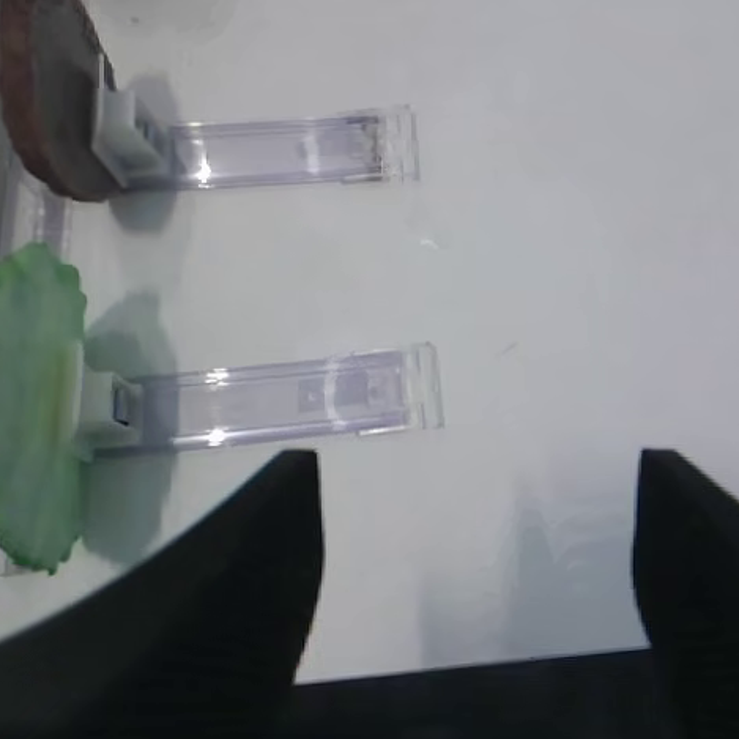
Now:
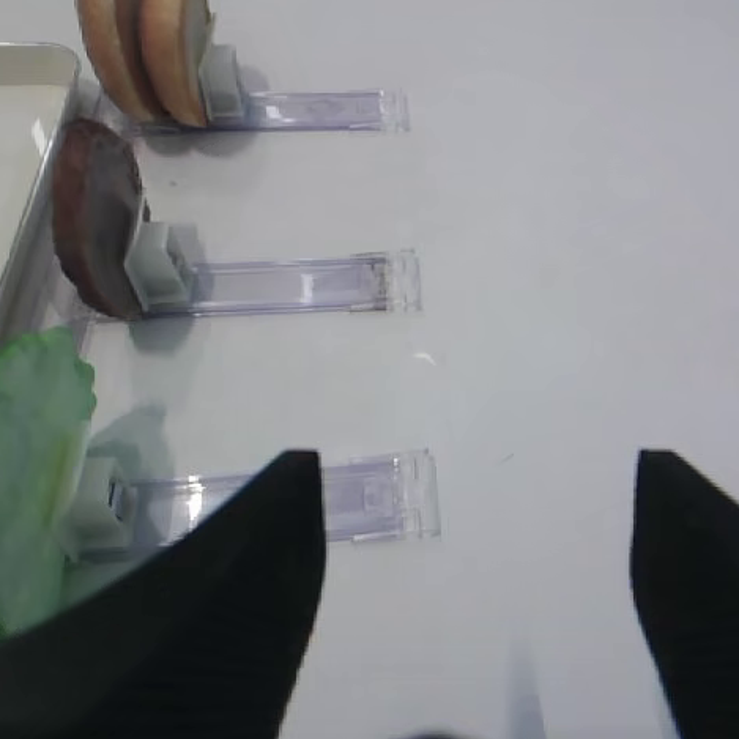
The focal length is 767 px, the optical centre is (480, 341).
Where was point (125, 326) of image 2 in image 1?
[105, 204]
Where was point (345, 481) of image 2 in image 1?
[348, 373]
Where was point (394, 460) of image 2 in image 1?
[397, 353]
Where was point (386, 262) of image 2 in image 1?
[379, 121]
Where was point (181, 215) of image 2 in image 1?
[149, 62]
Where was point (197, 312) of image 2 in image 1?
[179, 185]
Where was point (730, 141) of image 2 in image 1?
out of view
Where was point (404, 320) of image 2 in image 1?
[401, 193]
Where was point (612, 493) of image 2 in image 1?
[614, 383]
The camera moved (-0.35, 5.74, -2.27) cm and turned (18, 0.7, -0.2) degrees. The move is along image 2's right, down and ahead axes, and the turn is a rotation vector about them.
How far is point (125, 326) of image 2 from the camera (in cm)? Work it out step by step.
In image 1: (105, 204)
Lens distortion: small
Without the rotation = (105, 204) rotated by (-18, -0.7, 0.2) degrees = (96, 446)
Disparity in y = 446 - 326 = 120 px
Pixels from centre = 446 - 341 = 105 px
Depth = (focal length * move down - pixels from centre * move ahead) / disparity = (767 * 5.74 - 105 * (-2.27)) / 120 = (4402.58 - (-238.35)) / 120 = 4640.93 / 120 = 38.7 cm
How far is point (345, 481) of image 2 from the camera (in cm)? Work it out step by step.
In image 1: (348, 373)
Lens distortion: small
Without the rotation = (348, 373) rotated by (-18, -0.7, 0.2) degrees = (329, 626)
Disparity in y = 626 - 481 = 145 px
Pixels from centre = 626 - 341 = 285 px
Depth = (focal length * move down - pixels from centre * move ahead) / disparity = (767 * 5.74 - 285 * (-2.27)) / 145 = (4402.58 - (-646.95)) / 145 = 5049.53 / 145 = 34.8 cm
